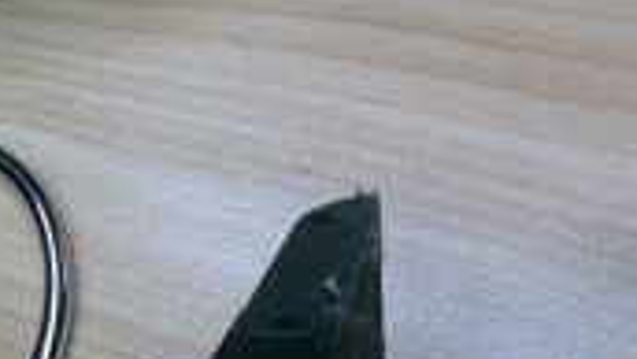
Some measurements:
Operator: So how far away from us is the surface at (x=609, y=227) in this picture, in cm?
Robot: About 12.5cm from the camera.
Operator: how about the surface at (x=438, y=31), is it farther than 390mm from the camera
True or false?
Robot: false
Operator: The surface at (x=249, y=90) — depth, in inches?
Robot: Maybe 6.0in.
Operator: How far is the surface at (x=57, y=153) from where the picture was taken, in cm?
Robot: It's 15.0cm away.
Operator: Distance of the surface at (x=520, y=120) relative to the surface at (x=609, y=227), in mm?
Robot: That's roughly 26mm.
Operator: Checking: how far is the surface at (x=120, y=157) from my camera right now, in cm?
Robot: Approximately 14.7cm.
